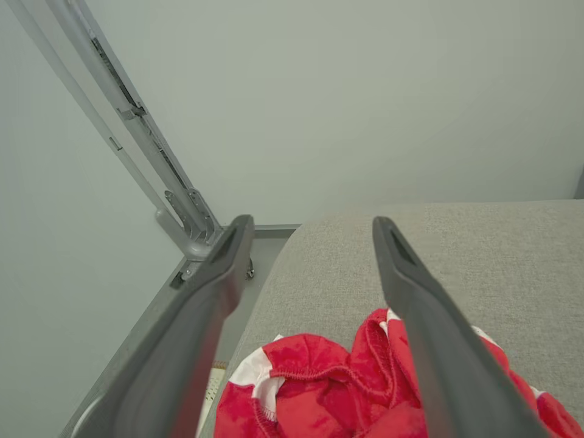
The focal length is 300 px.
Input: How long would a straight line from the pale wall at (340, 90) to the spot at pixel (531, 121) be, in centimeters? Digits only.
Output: 36.7
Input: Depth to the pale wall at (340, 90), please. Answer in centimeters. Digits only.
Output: 59.7
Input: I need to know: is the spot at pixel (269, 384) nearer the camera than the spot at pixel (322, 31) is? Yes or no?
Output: Yes
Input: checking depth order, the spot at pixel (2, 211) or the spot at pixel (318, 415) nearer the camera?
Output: spot at pixel (318, 415)
